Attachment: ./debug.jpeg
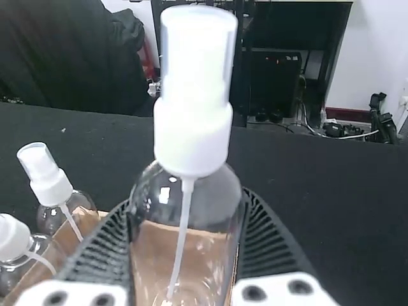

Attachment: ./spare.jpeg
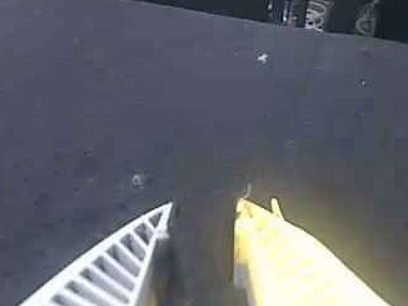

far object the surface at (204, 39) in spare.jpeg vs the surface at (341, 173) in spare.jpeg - the surface at (204, 39) in spare.jpeg
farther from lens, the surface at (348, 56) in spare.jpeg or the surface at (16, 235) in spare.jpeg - the surface at (348, 56) in spare.jpeg
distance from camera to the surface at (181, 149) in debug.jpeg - 0.087 m
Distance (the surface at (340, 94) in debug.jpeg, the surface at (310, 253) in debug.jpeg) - 1.506 m
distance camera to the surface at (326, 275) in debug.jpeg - 0.249 m
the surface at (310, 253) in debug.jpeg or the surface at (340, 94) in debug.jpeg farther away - the surface at (340, 94) in debug.jpeg
